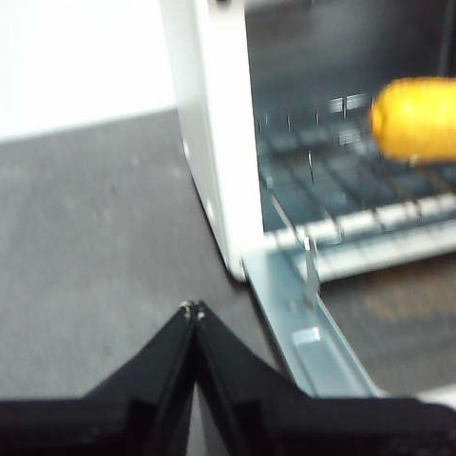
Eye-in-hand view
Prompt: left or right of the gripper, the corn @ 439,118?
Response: right

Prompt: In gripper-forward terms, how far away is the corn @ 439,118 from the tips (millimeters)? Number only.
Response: 154

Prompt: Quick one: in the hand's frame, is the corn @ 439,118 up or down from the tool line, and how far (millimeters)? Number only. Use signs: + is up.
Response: 43

